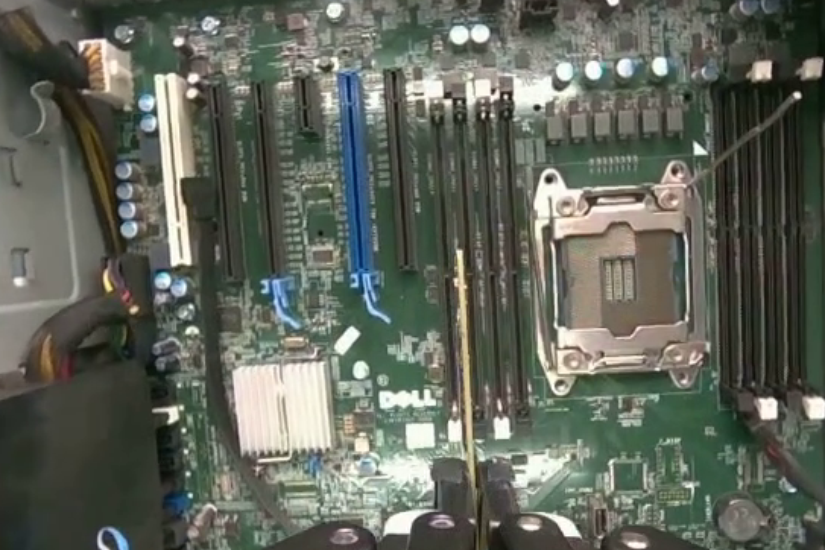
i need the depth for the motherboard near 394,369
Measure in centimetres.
28 cm
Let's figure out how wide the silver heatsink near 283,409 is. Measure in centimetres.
5 cm
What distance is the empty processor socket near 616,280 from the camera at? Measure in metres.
0.27 m
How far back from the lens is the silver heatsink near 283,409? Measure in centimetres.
28 cm
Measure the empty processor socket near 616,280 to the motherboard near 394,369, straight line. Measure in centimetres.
11 cm
